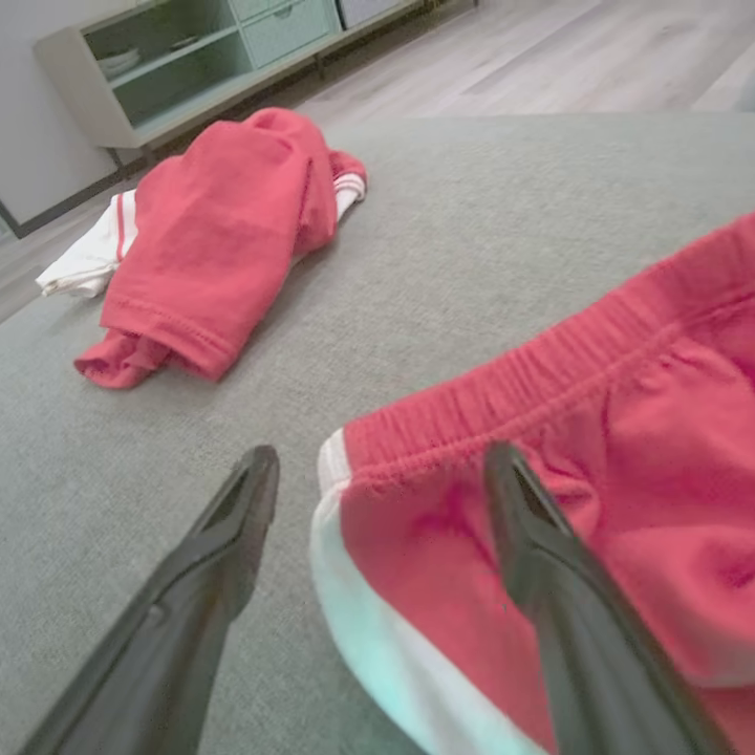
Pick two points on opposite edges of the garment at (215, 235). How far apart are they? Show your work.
Real size: about 18.8 cm
Edges: (98, 383), (308, 120)
Size in pixels = sqrt((308 - 98)^2 + (383 - 120)^2) = 337 px
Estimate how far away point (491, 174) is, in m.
0.288
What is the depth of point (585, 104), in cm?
130.2
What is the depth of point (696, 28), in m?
1.489
